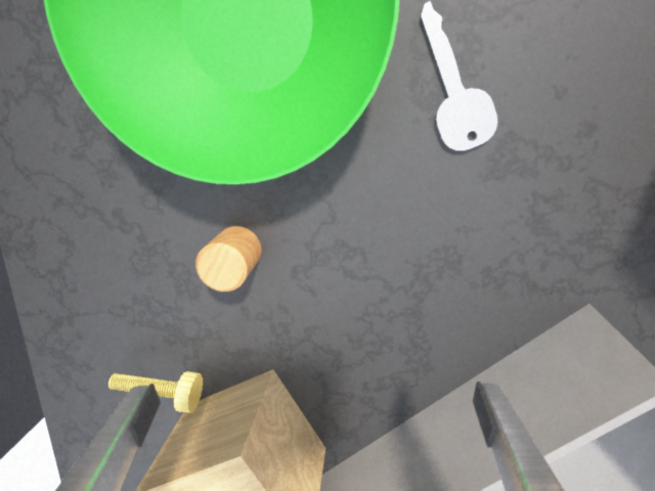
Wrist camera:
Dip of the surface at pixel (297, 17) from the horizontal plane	0°
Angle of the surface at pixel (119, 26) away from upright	44°
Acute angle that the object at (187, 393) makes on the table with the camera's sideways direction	5°
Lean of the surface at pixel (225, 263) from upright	90°
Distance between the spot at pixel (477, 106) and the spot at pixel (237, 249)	11 centimeters
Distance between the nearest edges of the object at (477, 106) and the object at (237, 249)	9 centimeters
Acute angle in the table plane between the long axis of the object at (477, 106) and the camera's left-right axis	66°
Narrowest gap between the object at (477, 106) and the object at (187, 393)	16 centimeters
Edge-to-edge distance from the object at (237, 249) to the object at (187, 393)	6 centimeters
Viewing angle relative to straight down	20°
